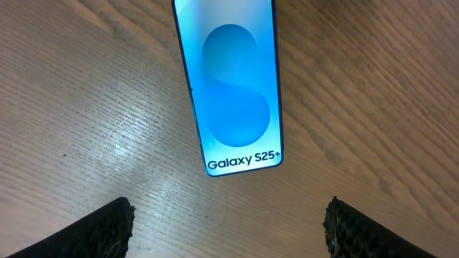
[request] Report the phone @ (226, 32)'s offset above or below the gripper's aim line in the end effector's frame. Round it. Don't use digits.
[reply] six centimetres up
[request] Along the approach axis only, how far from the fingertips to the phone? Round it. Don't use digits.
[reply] twelve centimetres
